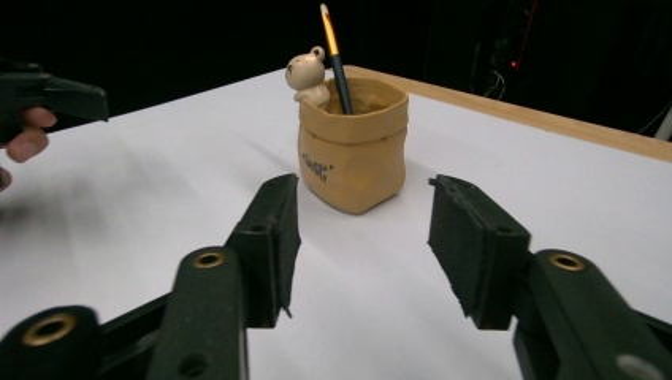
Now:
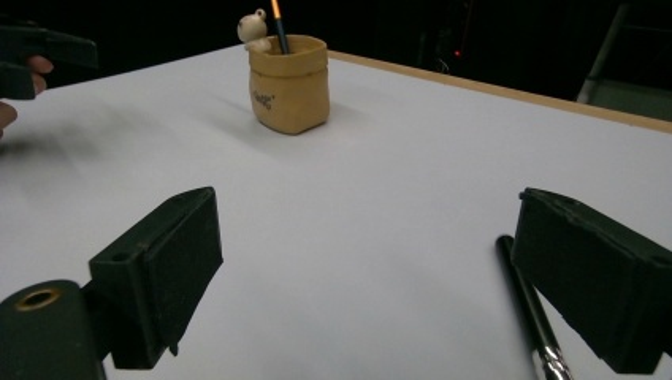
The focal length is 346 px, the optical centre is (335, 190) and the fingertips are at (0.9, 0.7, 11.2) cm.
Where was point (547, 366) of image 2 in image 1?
out of view
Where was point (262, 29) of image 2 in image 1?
[319, 73]
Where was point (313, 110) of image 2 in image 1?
[384, 184]
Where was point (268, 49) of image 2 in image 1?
[326, 101]
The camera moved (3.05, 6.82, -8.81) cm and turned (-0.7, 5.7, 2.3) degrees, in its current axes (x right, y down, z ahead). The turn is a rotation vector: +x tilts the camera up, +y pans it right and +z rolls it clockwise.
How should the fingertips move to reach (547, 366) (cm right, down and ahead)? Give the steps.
In image 1: out of view, so can't triangulate
Estimated depth ≈ 13.9 cm
Right of the camera ≈ 8.6 cm
Down from the camera ≈ 7.2 cm
From the fingertips = (right, down, depth) - fingertips = (8.6, 7.2, 13.9) - (0.9, 0.7, 11.2) = (7.7, 6.5, 2.7) cm
Would the fingertips close on that exact spot? no
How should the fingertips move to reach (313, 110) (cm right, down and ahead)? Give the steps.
In image 1: (384, 184)
Lens distortion: small
Corrected for the turn = (384, 184) rotated by (0.7, -5.7, -2.3) degrees = (349, 179)
Parallax in y = 179 - 110 = 69 px
Pixels from centre = 179 - 190 = -11 px
Depth = (focal length × move down - pixels from centre × move ahead) / parallax = (346 × 6.82 - (-11) × (-8.81)) / 69 = (2359.72 - 96.91) / 69 = 2262.81 / 69 = 32.8 cm
Right of the camera = (x - centre x) × depth / focal length = (313 - 335) × 32.8 / 346 = -2.1 cm
Down from the camera = (y - centre y) × depth / focal length = (110 - 190) × 32.8 / 346 = -7.6 cm
From the fingertips = (right, down, depth) - fingertips = (-2.1, -7.6, 32.8) - (0.9, 0.7, 11.2) = (-3.0, -8.3, 21.6) cm
Would the fingertips close on that exact spot? no
